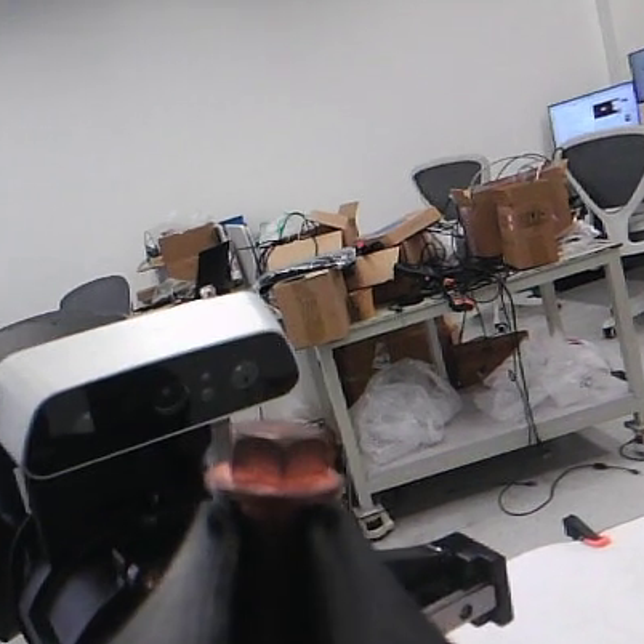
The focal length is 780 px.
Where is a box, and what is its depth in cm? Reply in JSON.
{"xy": [313, 300], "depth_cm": 228.5}
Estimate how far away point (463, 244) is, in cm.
267.4
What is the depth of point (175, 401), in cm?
18.0
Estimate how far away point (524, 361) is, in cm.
267.9
